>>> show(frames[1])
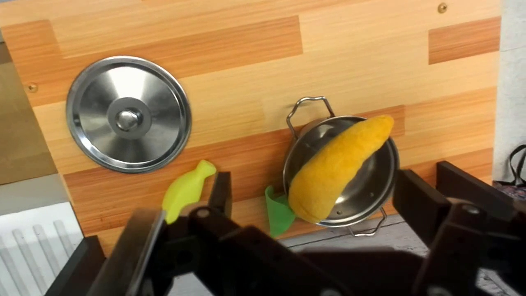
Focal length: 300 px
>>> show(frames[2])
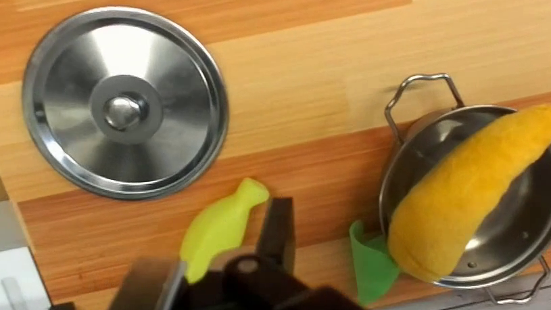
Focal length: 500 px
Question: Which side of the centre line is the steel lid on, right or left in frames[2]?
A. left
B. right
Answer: A.

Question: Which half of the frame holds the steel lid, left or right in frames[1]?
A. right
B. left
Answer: B.

